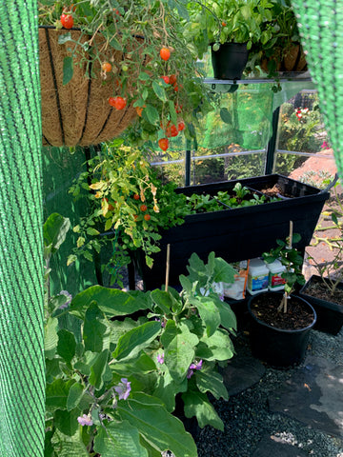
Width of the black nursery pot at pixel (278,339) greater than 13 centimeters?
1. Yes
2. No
1
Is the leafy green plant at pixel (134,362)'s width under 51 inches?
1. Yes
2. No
1
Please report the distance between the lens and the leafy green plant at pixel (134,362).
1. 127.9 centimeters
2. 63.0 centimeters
1
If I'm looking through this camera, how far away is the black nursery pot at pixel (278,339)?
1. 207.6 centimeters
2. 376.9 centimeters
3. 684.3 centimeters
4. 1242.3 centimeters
1
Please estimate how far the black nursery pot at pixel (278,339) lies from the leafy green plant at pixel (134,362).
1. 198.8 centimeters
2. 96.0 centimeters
2
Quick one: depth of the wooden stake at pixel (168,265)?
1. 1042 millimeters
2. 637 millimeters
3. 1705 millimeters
3
